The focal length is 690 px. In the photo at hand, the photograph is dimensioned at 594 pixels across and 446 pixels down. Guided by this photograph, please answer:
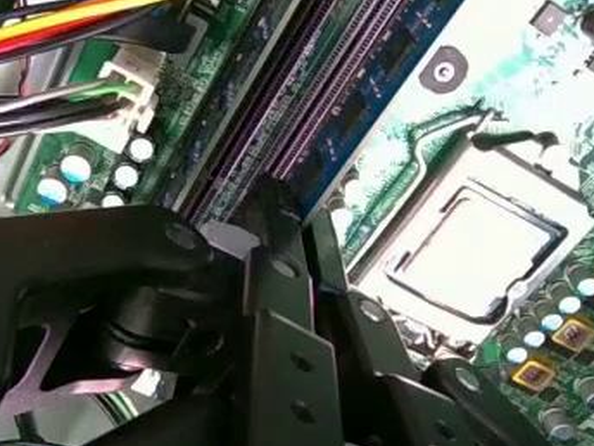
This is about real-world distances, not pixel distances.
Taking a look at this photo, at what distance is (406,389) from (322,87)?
9.0cm

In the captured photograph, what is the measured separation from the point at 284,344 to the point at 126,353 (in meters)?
0.027

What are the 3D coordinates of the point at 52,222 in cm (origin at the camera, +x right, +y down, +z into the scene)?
(-3.6, 0.0, 9.8)

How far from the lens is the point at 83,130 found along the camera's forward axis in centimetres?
14.5

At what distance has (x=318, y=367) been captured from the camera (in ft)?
0.308

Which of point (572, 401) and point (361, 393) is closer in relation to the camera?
point (361, 393)

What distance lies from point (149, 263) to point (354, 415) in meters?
0.039

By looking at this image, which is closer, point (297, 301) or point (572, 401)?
point (297, 301)

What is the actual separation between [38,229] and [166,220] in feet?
0.084

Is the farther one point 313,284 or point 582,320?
point 582,320

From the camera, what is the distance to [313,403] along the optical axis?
85 millimetres

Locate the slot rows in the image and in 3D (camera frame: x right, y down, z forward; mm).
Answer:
(347, 87), at (12, -32, 169)

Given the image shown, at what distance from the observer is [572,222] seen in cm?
19.2

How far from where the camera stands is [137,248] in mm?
104

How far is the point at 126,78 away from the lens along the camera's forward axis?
0.482 feet

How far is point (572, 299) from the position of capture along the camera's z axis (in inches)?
7.95

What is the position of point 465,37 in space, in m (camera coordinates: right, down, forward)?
(0.040, -0.044, 0.170)

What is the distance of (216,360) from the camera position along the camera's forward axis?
0.351ft
